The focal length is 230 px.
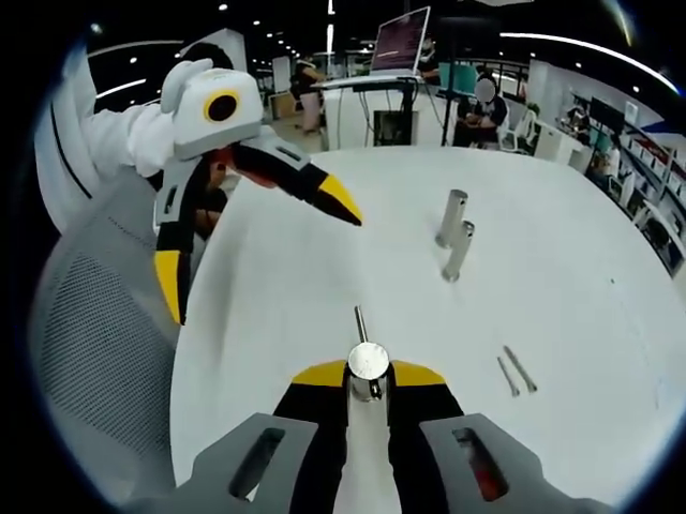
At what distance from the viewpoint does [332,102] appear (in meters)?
1.630

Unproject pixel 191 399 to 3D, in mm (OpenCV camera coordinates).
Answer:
(-140, 117, 126)

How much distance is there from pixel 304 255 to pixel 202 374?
0.162m

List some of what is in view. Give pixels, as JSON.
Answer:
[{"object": "cotter", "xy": [360, 319]}]

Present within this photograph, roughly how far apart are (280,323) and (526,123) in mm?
3680

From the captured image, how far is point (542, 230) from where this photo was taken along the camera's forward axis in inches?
10.35

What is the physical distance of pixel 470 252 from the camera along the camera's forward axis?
9.26 inches

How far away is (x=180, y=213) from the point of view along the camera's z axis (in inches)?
4.75

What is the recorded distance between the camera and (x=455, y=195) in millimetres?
202

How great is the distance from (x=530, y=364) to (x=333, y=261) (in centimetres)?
21.6

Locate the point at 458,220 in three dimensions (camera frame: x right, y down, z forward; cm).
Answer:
(10.5, -4.3, 21.6)

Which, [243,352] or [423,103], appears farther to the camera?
[423,103]

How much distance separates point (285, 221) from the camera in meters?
0.286

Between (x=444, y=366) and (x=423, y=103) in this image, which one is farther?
(x=423, y=103)

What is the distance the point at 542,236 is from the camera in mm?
255

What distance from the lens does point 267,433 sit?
4.8 cm

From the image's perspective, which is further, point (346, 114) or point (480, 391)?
point (346, 114)

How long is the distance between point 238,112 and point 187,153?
5.0 centimetres
